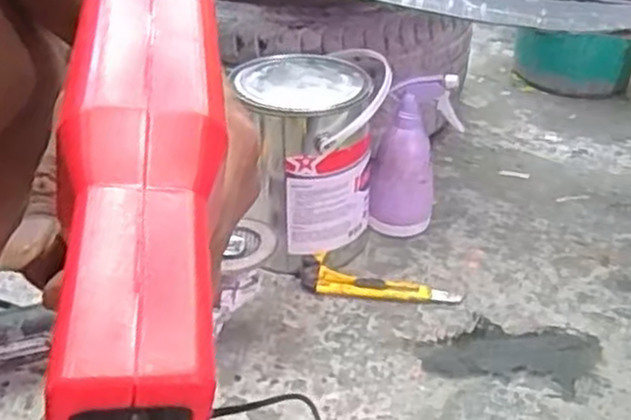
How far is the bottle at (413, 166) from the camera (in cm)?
88.6
